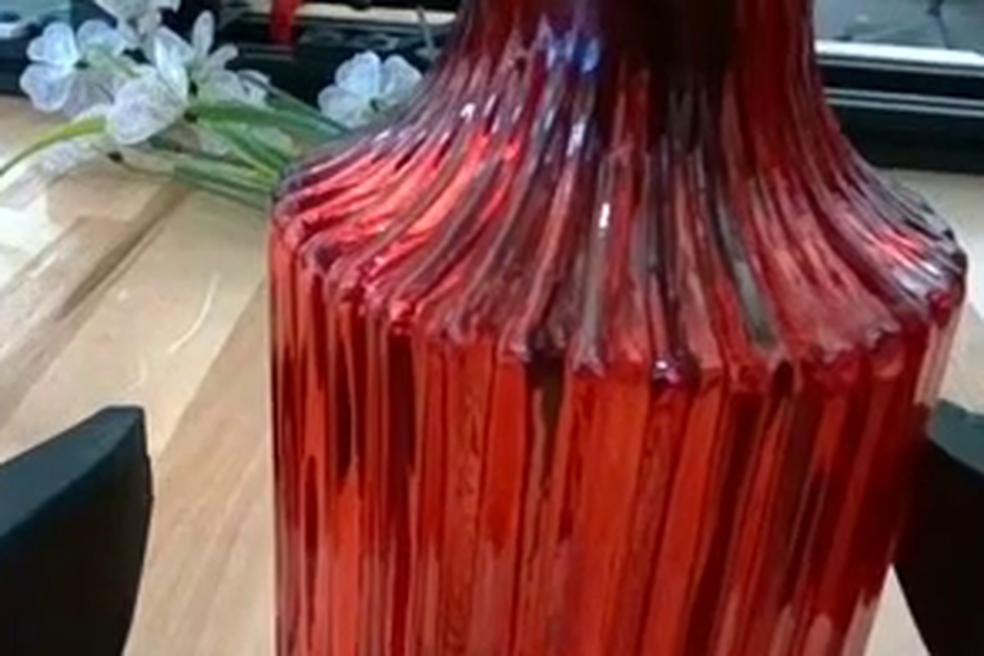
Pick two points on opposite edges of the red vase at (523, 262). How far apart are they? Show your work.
Physical span ≈ 5.3 cm
Endpoints: (272, 262), (962, 262)
Apparent span = 962 − 272 = 690 px
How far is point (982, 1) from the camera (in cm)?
348.2
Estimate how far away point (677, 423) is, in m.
0.07
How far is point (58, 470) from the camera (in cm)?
8.9
